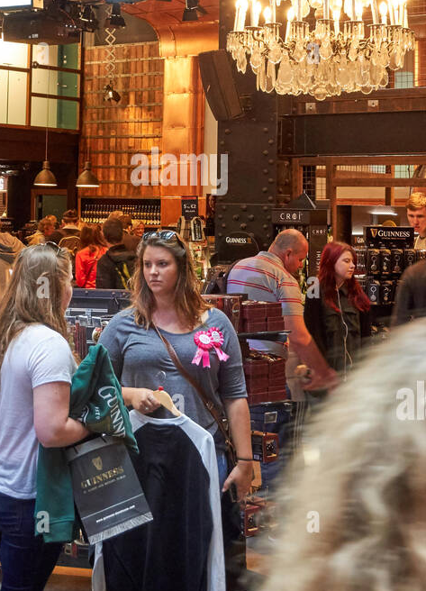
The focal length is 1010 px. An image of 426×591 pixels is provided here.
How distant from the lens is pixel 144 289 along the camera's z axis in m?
3.80

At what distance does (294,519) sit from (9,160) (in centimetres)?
1953

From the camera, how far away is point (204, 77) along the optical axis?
933 centimetres

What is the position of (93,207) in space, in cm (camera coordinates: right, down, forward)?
(-257, -188, 2139)

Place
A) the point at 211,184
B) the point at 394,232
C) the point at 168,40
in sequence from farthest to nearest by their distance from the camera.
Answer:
the point at 211,184 > the point at 168,40 > the point at 394,232

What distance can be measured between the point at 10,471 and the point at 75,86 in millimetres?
19282

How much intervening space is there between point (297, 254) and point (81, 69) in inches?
662

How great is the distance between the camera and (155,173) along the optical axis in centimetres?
1855

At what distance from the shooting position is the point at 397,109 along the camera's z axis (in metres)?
8.75

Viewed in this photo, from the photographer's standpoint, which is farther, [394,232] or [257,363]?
[394,232]

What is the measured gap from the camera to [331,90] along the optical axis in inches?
317

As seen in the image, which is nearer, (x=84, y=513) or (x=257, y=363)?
(x=84, y=513)

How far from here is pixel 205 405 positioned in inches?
148

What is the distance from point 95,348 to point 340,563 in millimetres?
2035

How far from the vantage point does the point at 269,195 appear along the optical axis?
9.09 meters

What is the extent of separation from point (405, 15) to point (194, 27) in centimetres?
658

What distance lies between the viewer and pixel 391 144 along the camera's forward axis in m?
8.76

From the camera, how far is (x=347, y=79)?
7.93m

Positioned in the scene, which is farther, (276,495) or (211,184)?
(211,184)

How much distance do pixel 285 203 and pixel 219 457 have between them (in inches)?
217

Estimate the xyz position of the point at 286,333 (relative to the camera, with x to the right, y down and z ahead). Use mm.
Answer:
(413, 210, 5694)

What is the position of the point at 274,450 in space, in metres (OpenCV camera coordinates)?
(0.32, 0.81, 5.44)

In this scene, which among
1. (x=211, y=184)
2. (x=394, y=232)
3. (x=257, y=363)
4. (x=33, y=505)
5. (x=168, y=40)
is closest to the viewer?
(x=33, y=505)
